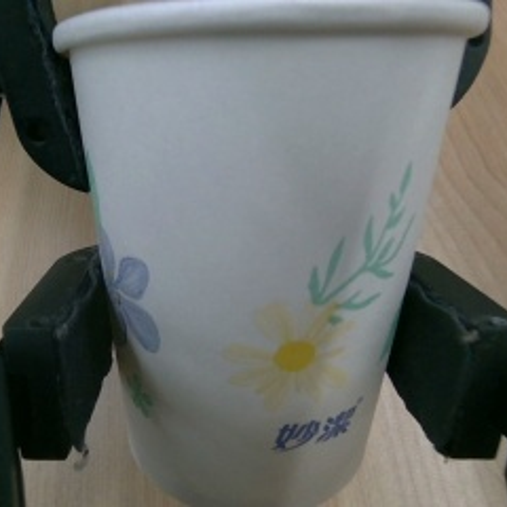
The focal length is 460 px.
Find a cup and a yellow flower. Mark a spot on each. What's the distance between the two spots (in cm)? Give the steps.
Cup: pixel (265, 104), depth ≈ 5.5 cm
Yellow flower: pixel (290, 366), depth ≈ 7.1 cm
Offset in the image plane ≈ 3.6 cm
Depth offset = 7.1 - 5.5 = 1.6 cm
Distance = √(offset in the image plane² + depth offset²) = √(3.6² + 1.6²) = 3.9 cm
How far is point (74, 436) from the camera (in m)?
0.072
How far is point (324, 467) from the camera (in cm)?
8.4
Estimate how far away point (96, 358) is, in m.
0.080
